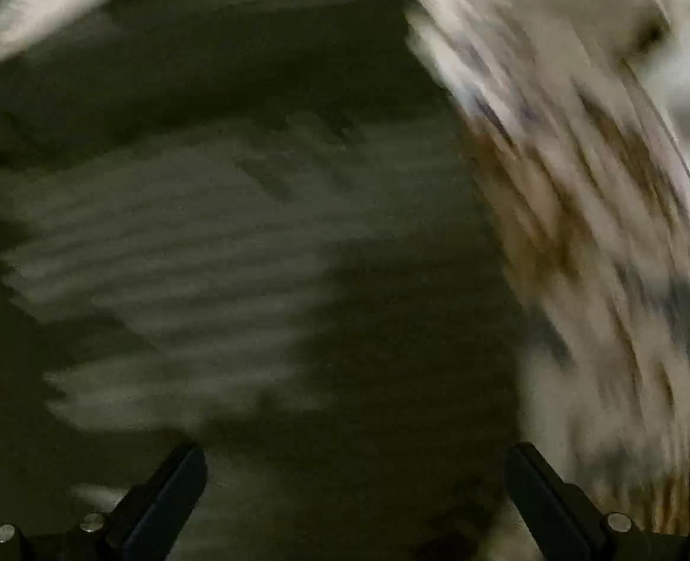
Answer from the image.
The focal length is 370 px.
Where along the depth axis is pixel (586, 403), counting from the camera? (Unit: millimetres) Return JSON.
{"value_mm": 177}
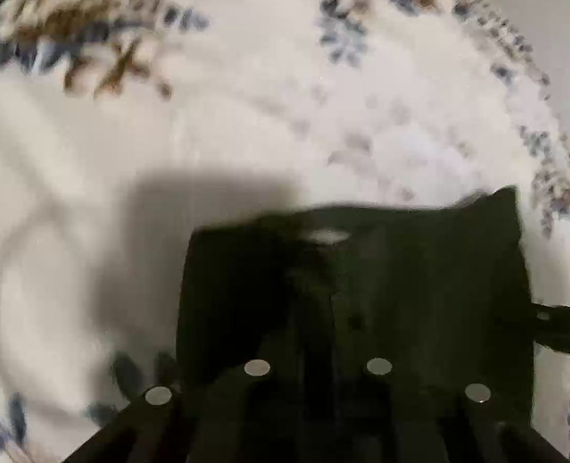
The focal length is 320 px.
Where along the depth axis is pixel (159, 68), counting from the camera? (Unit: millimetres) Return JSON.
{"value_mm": 161}
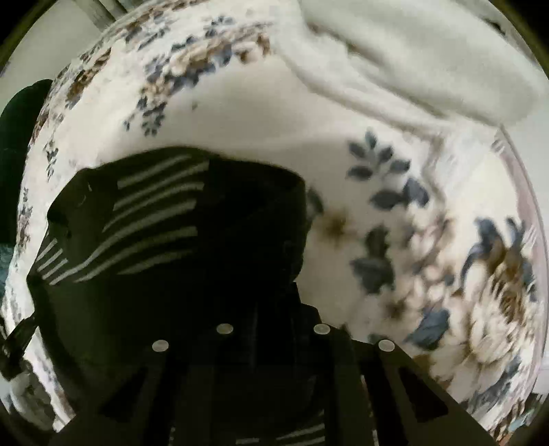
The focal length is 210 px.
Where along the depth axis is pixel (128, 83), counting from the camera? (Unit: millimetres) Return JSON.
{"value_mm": 183}
